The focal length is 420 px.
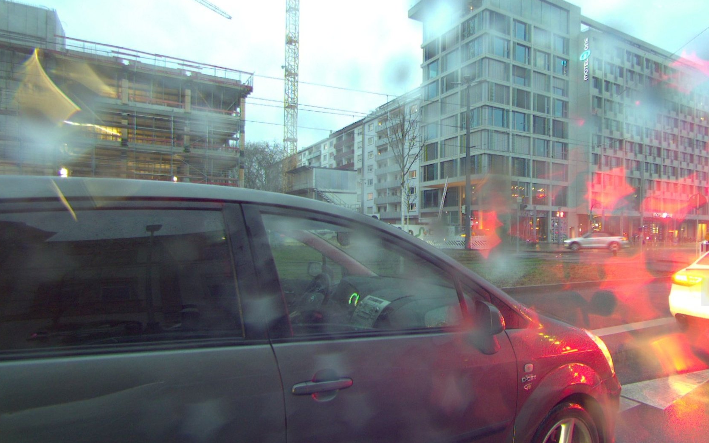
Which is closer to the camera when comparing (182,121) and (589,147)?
(182,121)

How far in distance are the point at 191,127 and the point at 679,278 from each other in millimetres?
49340

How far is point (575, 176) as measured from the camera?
6311 cm

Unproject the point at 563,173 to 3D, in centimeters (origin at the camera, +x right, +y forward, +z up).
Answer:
(3183, 6237, 698)

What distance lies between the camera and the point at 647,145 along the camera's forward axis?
7032 cm

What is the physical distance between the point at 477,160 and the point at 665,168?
42563mm

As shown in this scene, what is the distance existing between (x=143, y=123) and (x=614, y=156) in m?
67.4

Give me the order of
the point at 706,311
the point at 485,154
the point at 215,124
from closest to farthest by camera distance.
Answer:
the point at 706,311
the point at 215,124
the point at 485,154

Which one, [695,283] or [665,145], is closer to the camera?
[695,283]

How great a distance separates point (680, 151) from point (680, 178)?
4.80 m

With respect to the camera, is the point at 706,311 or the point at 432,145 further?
the point at 432,145

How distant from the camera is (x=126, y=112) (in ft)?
137

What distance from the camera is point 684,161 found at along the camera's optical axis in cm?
7604

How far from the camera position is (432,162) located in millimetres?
63515

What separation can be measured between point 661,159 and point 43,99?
88125 mm

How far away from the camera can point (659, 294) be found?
553 centimetres

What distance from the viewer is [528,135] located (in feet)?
192

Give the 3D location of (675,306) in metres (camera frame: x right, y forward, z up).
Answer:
(4.29, 5.42, -1.10)

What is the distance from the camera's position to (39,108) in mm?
36960

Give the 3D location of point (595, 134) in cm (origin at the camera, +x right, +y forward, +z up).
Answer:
(3770, 6376, 1302)

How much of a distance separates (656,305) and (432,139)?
2388 inches

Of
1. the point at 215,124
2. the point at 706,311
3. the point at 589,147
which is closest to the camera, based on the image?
the point at 706,311

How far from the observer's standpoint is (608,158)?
64420 millimetres
